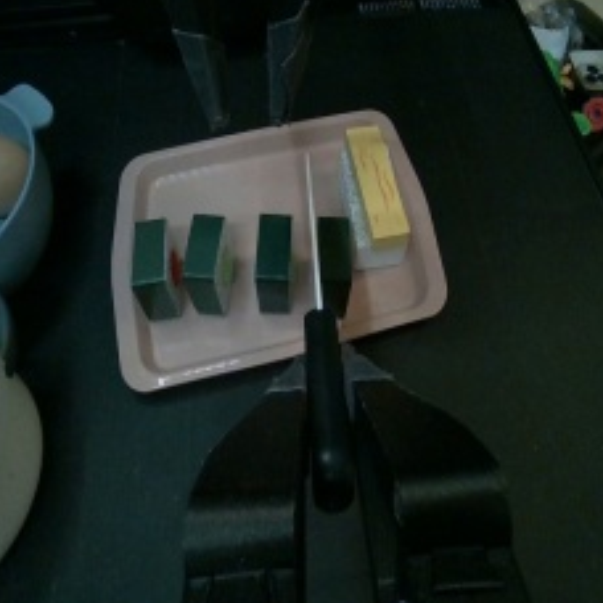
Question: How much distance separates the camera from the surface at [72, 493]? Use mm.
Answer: 251

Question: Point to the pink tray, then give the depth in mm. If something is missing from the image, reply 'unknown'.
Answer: [268, 342], 289 mm

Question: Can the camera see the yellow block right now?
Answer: yes

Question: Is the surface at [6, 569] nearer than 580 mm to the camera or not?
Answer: yes

